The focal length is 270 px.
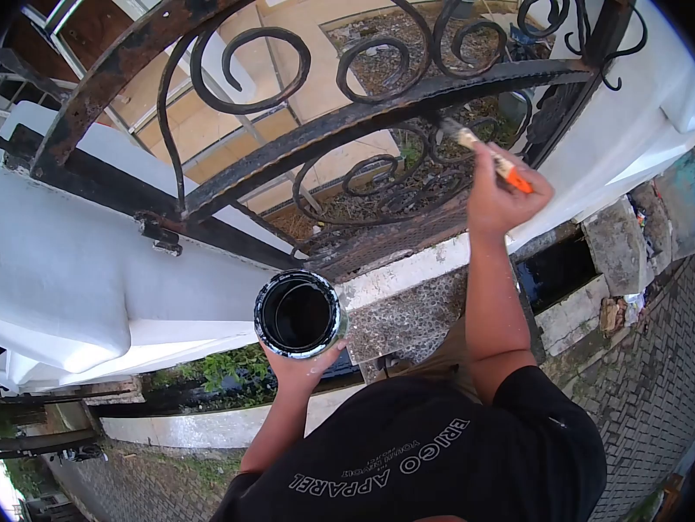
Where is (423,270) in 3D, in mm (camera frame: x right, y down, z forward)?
(336, 40, 1153)

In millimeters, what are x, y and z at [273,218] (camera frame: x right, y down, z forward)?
(-369, -214, 1303)

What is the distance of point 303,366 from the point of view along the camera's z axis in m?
0.321

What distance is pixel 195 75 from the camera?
16.1 cm

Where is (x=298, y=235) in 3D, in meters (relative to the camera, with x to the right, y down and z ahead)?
(-0.220, -0.115, 1.201)

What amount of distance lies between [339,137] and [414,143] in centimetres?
106.6

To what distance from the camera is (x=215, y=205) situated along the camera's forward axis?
333 millimetres

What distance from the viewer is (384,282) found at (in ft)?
3.851

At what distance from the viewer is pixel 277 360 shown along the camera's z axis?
32.5 cm

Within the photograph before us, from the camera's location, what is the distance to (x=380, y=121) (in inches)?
12.24

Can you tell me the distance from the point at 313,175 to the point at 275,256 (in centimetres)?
71.6

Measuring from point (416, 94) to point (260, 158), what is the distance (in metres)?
0.217

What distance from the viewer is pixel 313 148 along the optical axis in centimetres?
31.6

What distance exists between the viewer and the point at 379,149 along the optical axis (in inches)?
47.73

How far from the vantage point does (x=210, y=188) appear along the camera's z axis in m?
0.324

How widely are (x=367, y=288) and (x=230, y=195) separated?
35.90 inches
